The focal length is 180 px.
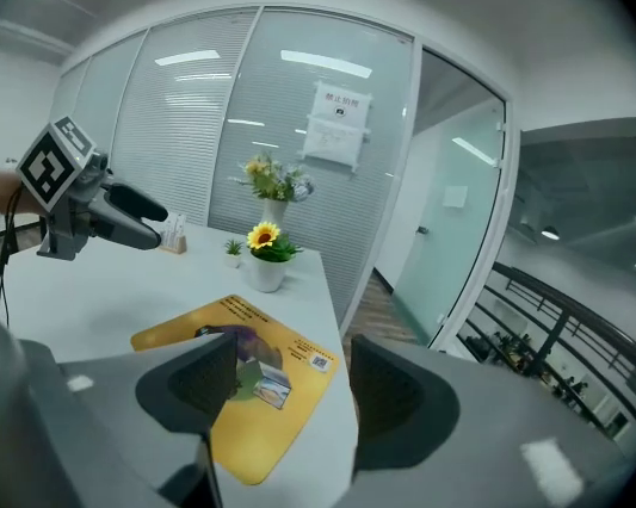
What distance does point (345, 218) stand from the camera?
1064 millimetres

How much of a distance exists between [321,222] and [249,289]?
707mm

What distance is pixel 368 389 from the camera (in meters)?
0.073

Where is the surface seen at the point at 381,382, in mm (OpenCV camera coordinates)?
(27, 53, 66)

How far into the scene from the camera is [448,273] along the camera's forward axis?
149.1cm

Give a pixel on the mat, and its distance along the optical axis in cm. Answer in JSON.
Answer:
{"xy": [264, 395], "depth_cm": 20.6}

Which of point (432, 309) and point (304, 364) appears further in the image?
point (432, 309)

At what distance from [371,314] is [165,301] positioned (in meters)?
1.959

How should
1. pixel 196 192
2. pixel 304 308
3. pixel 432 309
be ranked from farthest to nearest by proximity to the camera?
pixel 432 309, pixel 196 192, pixel 304 308

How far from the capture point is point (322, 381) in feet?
0.837

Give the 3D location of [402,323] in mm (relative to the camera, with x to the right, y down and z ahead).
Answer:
(955, 776, 1888)

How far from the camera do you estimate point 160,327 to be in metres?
0.237

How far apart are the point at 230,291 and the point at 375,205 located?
36.66 inches

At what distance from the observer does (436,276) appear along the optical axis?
163.5cm

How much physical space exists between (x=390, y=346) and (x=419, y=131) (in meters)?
2.976

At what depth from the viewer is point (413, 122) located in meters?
0.883

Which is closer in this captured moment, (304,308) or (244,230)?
(304,308)

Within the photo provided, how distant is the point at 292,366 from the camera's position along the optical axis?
10.52 inches
